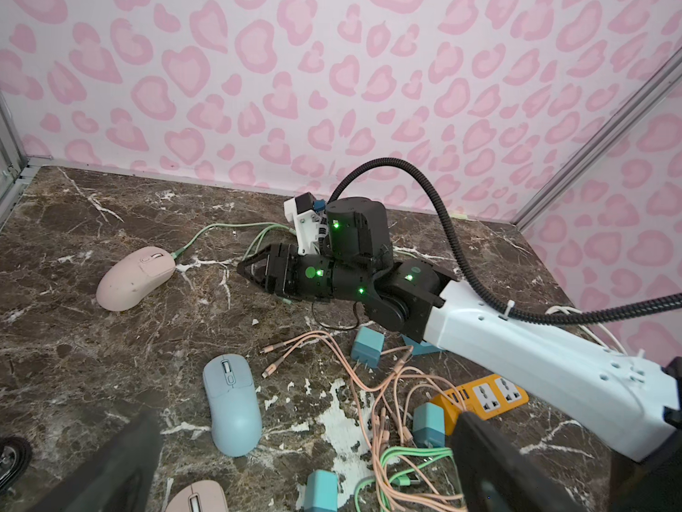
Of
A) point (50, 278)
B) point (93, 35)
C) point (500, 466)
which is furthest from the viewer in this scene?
point (93, 35)

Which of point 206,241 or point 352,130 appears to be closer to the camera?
point 206,241

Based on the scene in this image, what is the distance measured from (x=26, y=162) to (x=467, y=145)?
891 millimetres

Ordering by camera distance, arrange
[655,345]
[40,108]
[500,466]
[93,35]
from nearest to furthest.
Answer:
[500,466], [93,35], [40,108], [655,345]

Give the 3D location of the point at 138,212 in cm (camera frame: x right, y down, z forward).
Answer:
(-35.3, -7.1, 49.7)

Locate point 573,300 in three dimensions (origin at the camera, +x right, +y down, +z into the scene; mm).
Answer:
(578, 105, 853)

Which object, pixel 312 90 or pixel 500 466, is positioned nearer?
pixel 500 466

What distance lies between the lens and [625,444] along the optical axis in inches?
10.09

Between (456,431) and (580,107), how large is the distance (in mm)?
863

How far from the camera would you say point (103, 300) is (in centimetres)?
37.7

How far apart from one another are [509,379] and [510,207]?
0.740m

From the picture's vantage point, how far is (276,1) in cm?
45.0

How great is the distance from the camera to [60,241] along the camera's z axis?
0.417 meters

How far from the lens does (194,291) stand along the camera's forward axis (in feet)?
1.481

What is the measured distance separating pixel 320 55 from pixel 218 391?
1.671ft

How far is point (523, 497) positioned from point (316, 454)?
36.8 centimetres

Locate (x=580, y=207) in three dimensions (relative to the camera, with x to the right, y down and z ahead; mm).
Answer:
(591, -114, 848)

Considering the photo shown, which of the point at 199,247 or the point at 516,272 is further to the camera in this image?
the point at 516,272

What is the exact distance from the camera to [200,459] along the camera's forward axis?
13.22 inches

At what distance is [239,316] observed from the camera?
0.455 metres

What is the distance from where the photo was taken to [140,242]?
0.466m

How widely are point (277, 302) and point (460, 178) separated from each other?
56.2cm

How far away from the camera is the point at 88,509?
0.189 feet
